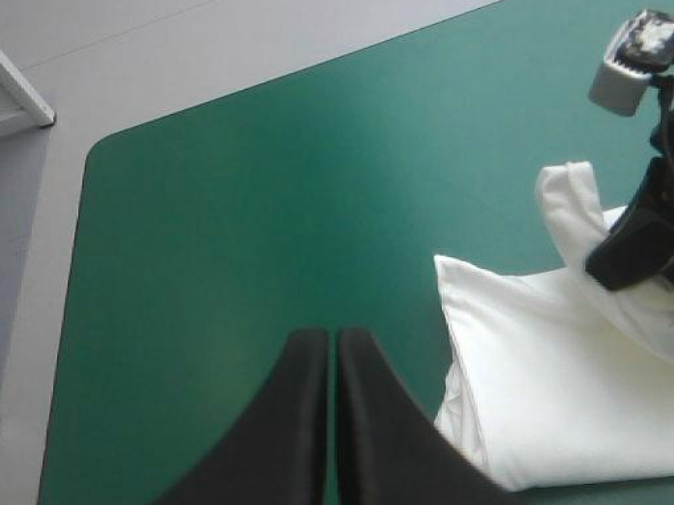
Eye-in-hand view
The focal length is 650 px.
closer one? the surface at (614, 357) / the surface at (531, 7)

the surface at (614, 357)

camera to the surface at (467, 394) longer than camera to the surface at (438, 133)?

no

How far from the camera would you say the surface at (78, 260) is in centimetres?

68.1 centimeters

